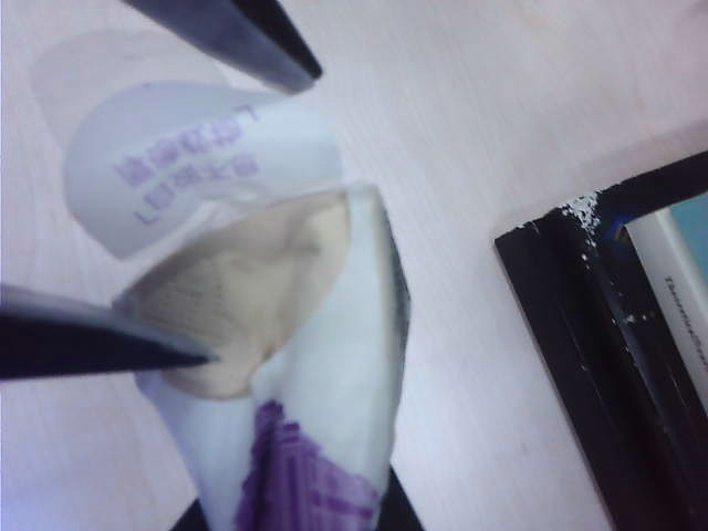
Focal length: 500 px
Pixel (683, 92) lies at roughly 11.9 inches from the camera.
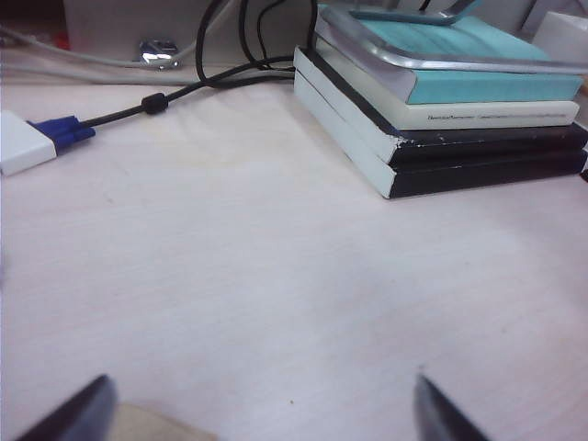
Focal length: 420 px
Pixel (397, 97) lies at roughly 14.6 inches from the camera.
